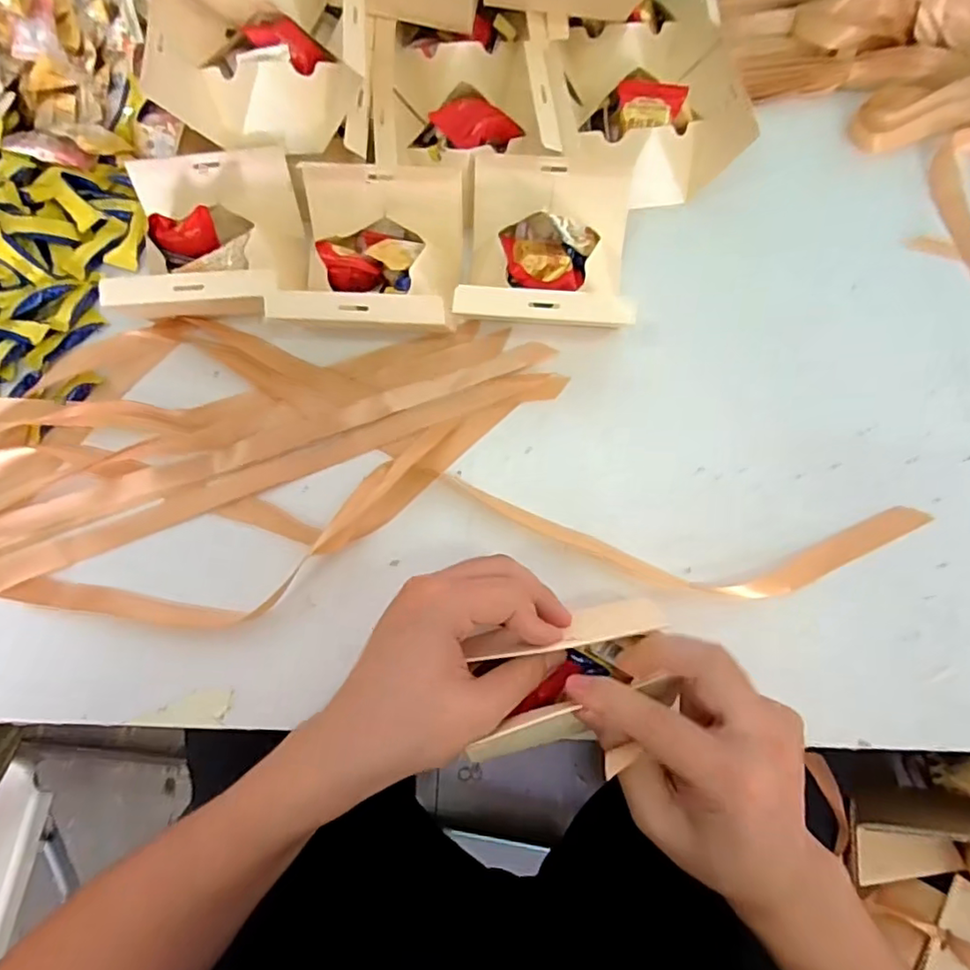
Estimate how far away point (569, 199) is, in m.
0.431
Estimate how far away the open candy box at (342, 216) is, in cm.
46.6
